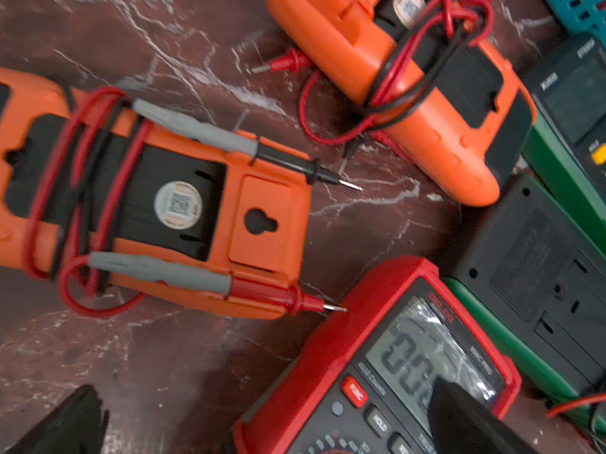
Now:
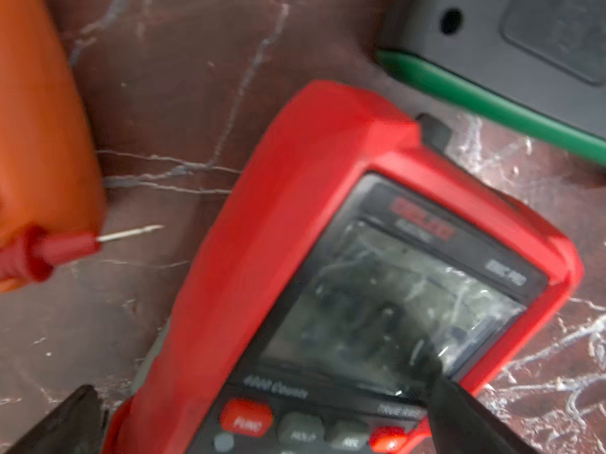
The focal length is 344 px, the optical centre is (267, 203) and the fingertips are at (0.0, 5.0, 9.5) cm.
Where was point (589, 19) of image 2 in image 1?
[520, 293]
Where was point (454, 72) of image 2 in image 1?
[473, 294]
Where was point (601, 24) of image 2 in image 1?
[524, 297]
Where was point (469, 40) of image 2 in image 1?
[479, 283]
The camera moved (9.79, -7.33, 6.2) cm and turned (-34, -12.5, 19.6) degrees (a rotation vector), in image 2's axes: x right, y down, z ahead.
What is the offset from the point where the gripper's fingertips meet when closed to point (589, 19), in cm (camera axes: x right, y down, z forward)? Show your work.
In image 1: (520, 293)
Lens distortion: small
Without the rotation = (520, 293) rotated by (34, 12.5, -19.6) degrees = (685, -64)
Disparity in x = 685 - 589 = 96 px
Pixels from centre = 685 - 267 = 418 px
Depth = (focal length × move right - pixels from centre × move ahead) / disparity = (344 × 9.79 - 418 × 6.2) / 96 = (3367.76 - 2591.6) / 96 = 776.16 / 96 = 8.1 cm
Right of the camera ≈ 7.6 cm
Down from the camera ≈ -4.1 cm
Offset = (right, down, depth) - fingertips = (7.6, -4.1, 8.1) - (0.0, 5.0, 9.5) = (7.6, -9.1, -1.4) cm
Would closing now pinch that exact spot? no
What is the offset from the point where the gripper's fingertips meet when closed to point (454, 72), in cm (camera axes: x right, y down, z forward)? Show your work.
In image 1: (473, 294)
Lens distortion: small
Without the rotation = (473, 294) rotated by (34, 12.5, -19.6) degrees = (606, -33)
Disparity in x = 606 - 454 = 152 px
Pixels from centre = 606 - 267 = 339 px
Depth = (focal length × move right - pixels from centre × move ahead) / disparity = (344 × 9.79 - 339 × 6.2) / 152 = (3367.76 - 2101.8) / 152 = 1265.96 / 152 = 8.3 cm
Right of the camera ≈ 4.5 cm
Down from the camera ≈ -3.0 cm
Offset = (right, down, depth) - fingertips = (4.5, -3.0, 8.3) - (0.0, 5.0, 9.5) = (4.5, -8.0, -1.2) cm
Would closing now pinch that exact spot? no
